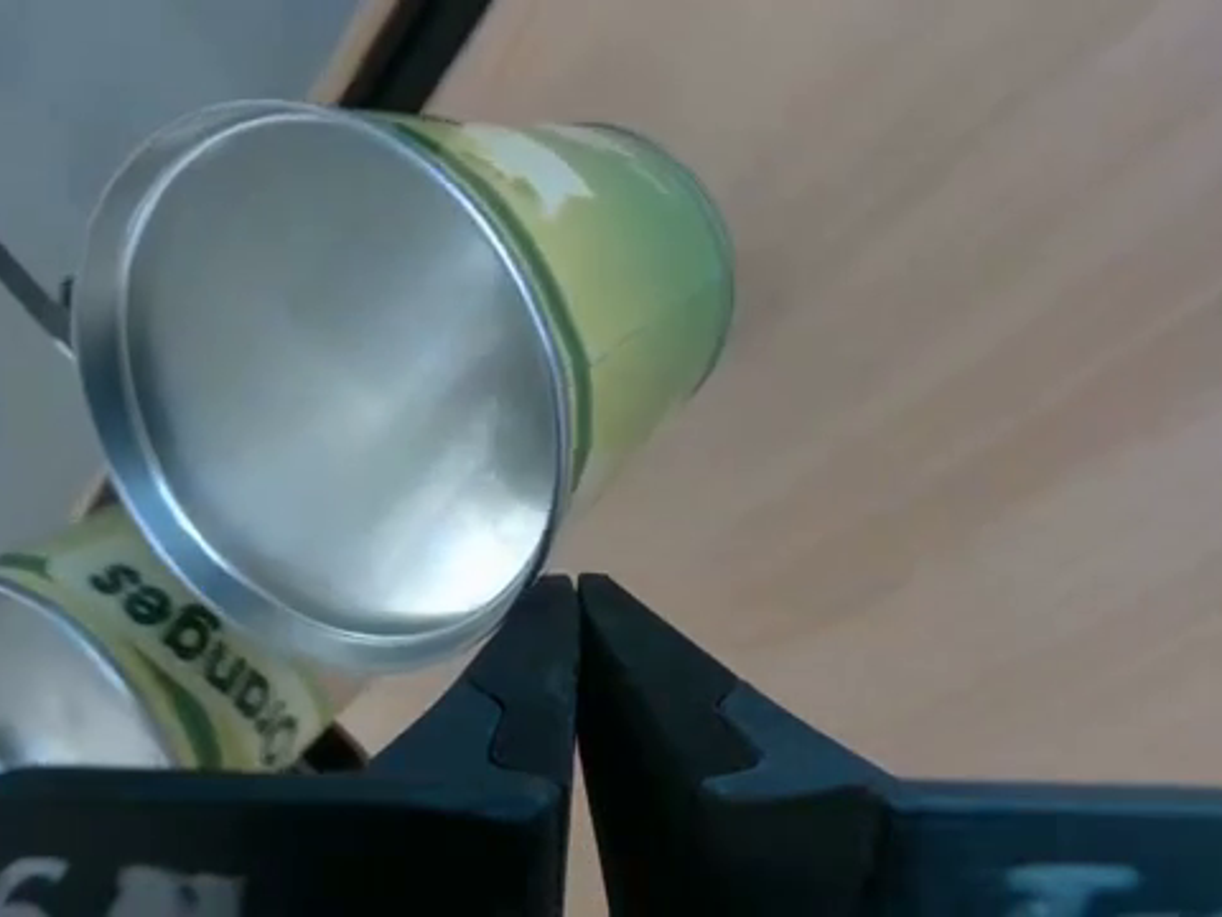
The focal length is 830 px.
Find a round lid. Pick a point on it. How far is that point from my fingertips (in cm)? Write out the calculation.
Where the fingertips would meet: pixel (569, 611), depth ~ 11.0 cm
Round lid: pixel (314, 345), depth ~ 12.5 cm
Forward = object depth - fingertip depth = 12.5 - 11.0 = 1.5 cm
Right of the fingertips ~ -3.7 cm
Down from the fingertips ~ -3.8 cm
Total distance = sqrt(forward**2 + right**2 + down**2) = sqrt(1.5**2 + (-3.7)**2 + (-3.8)**2) = 5.5 cm
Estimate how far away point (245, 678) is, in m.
0.15
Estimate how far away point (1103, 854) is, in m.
0.04
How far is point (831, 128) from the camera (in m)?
0.15
